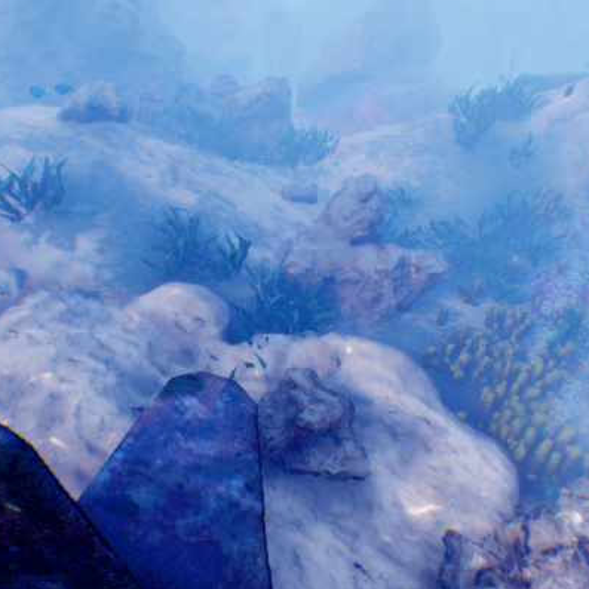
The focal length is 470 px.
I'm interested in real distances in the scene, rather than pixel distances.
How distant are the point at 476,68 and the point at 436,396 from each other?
125 ft

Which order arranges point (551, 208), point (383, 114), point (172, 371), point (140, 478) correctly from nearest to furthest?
point (140, 478)
point (172, 371)
point (551, 208)
point (383, 114)

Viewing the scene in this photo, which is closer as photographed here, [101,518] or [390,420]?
[101,518]

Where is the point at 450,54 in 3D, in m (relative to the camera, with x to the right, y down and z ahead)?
(11.87, -18.27, 38.95)

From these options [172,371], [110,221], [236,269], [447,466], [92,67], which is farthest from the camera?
[92,67]

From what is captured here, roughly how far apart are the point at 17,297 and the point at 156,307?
2.56 metres

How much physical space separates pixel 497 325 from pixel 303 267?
420 centimetres

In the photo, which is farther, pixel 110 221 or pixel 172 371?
pixel 110 221

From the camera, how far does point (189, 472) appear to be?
3852mm

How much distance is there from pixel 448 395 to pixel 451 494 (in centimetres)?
277

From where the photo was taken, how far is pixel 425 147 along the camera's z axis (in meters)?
16.1

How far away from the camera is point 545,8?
1426 inches

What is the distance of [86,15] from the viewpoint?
1771 centimetres

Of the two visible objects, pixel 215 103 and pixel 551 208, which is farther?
pixel 215 103

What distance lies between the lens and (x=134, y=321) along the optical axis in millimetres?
8161

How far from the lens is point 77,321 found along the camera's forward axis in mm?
7655

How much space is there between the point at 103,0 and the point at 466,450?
19344 mm

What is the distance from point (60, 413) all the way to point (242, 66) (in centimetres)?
3106

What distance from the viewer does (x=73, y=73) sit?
17.8 m

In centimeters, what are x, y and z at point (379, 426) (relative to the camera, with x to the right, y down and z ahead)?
(116, 185, 650)

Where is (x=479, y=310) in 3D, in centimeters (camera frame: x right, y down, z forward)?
(401, 41, 1058)

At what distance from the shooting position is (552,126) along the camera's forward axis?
15.6m

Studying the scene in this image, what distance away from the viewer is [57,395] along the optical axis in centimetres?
602
